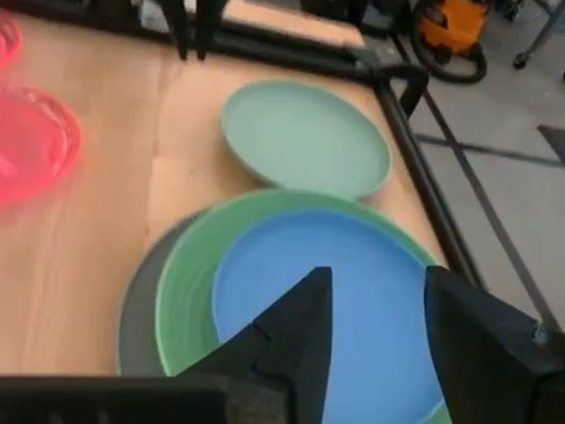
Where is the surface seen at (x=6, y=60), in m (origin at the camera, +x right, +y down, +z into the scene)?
(-0.273, -0.151, 0.476)

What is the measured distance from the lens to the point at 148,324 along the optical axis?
311 mm

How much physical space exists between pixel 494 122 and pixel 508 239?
3.135 ft

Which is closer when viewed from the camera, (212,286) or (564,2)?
(212,286)

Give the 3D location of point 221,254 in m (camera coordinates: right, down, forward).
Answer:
(-0.047, 0.033, 0.360)

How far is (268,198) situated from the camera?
15.78 inches

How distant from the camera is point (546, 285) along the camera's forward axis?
1716 mm

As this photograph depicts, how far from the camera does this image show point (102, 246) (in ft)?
1.21

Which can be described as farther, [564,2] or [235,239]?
[564,2]

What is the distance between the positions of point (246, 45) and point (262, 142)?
0.582ft

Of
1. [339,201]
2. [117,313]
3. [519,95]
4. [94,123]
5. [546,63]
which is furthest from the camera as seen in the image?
[546,63]

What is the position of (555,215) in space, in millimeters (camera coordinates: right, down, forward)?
(1327, 17, 2056)

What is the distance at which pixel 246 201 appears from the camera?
388mm

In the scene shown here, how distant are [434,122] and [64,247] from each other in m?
2.23

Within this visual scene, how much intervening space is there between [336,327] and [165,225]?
168 millimetres

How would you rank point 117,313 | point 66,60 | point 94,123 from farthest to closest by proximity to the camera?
point 66,60 > point 94,123 > point 117,313

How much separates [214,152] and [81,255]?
0.17 m

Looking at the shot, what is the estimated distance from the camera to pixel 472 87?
8.940 ft

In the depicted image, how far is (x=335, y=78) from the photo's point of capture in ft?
2.09

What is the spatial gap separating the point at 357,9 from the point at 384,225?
2618mm

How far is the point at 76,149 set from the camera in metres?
0.42

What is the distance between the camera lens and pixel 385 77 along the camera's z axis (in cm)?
64.2

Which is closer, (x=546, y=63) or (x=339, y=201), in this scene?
(x=339, y=201)
